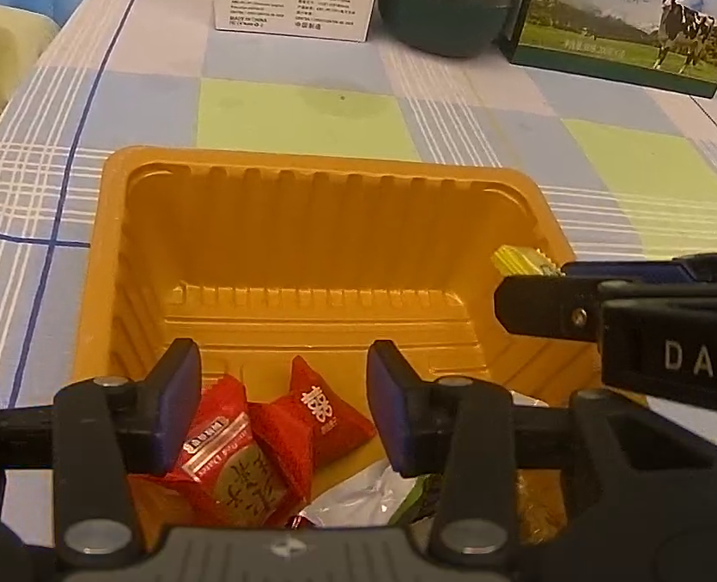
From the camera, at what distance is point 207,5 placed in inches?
20.61

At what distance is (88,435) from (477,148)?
0.405 metres

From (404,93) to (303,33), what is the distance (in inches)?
4.34

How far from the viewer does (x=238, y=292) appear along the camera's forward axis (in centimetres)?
31.7

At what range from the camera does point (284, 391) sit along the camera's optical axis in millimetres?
288

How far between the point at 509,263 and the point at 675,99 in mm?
518

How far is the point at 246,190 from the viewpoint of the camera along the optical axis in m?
0.288

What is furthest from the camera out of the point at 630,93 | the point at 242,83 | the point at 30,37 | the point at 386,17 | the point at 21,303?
the point at 30,37

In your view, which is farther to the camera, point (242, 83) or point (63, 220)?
point (242, 83)

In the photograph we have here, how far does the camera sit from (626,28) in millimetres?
553

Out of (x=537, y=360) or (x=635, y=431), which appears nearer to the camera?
(x=635, y=431)

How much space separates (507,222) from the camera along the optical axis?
32.2 cm

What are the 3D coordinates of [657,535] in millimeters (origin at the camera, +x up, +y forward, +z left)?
(-28, 62, -33)

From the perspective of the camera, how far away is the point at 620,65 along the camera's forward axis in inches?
22.90

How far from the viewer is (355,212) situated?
30.8cm

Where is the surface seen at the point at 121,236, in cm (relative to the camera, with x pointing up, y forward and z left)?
(2.0, 23.9, 9.2)

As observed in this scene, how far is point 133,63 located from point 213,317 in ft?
0.800
